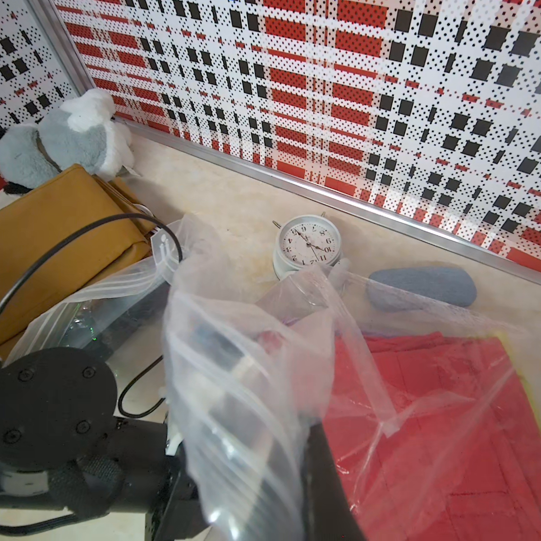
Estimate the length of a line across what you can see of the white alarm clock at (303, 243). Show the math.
True span ≈ 11.1 cm
Opposite edges: (273, 251), (340, 235)
Span in pixels = √((340 - 273)² + (251 - 235)²) = 69 px
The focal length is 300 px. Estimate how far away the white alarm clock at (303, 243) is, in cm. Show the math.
Depth = focal length · true span / span in pixels = 300 · 11.1 / 69 = 48.3 cm
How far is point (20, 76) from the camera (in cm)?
62.5
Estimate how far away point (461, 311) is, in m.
0.467
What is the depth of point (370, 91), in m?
0.460
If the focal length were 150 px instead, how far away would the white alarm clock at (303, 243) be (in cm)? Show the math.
Depth = focal length · true span / span in pixels = 150 · 11.1 / 69 = 24.1 cm
